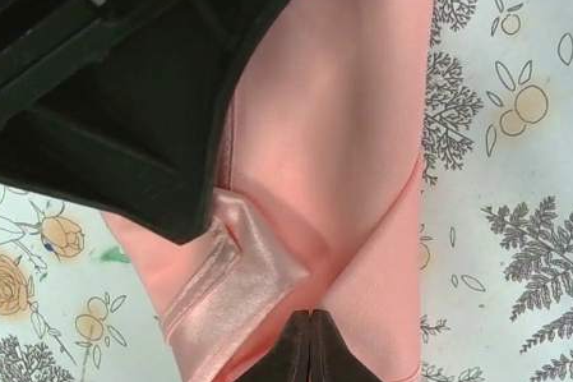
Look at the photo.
The forward distance from the fingertips along the approach axis to the cloth near (317, 213) is 36 mm.
